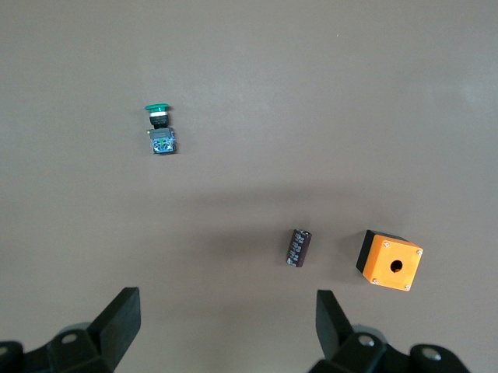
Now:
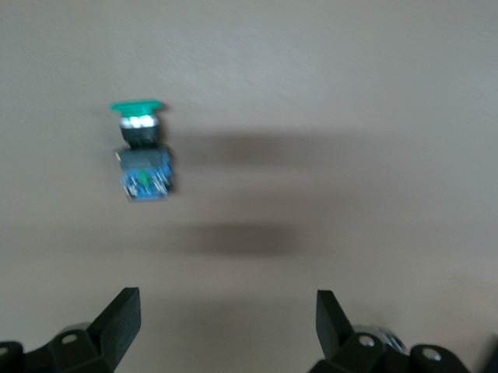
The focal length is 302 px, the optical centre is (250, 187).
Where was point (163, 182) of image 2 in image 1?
[171, 144]
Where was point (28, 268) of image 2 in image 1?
[96, 202]
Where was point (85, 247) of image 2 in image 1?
[128, 187]
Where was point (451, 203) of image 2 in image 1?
[327, 150]
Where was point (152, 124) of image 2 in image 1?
[164, 115]
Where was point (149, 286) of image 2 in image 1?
[164, 209]
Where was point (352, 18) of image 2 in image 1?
[260, 59]
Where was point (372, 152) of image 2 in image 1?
[279, 125]
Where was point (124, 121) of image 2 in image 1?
[150, 114]
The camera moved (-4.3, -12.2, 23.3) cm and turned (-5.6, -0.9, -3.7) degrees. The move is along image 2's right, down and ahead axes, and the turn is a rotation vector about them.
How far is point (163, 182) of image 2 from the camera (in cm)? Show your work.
Same point in image 1: (171, 144)
Lens distortion: small
With the camera's turn undone = (171, 144) rotated by (5.6, 0.9, 3.7) degrees = (178, 109)
Shift in y = 109 - 182 = -73 px
Pixels from centre = 109 - 187 = -78 px
Depth = (focal length * move down - pixels from centre * move ahead) / shift = (302 * (-12.2) - (-78) * 23.3) / (-73) = (-3684.4 - (-1817.4)) / (-73) = -1867 / (-73) = 25.6 cm
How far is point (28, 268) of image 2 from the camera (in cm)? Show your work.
Same point in image 1: (96, 202)
Lens distortion: small
With the camera's turn undone = (96, 202) rotated by (5.6, 0.9, 3.7) degrees = (102, 163)
Shift in y = 163 - 268 = -105 px
Pixels from centre = 163 - 187 = -24 px
Depth = (focal length * move down - pixels from centre * move ahead) / shift = (302 * (-12.2) - (-24) * 23.3) / (-105) = (-3684.4 - (-559.2)) / (-105) = -3125.2 / (-105) = 29.8 cm
